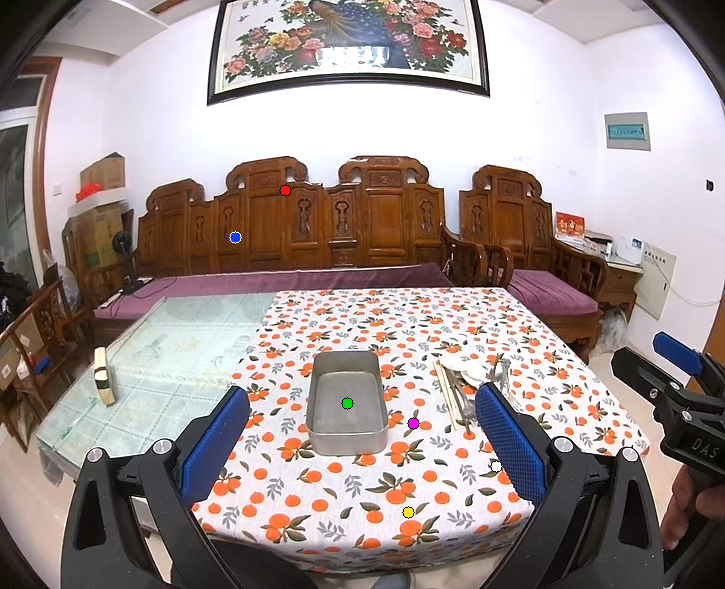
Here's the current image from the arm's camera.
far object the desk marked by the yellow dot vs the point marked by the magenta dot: The point marked by the magenta dot
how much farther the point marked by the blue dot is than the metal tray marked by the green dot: 105.9 cm
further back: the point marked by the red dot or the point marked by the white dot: The point marked by the red dot
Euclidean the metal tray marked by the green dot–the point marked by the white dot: 28.1 cm
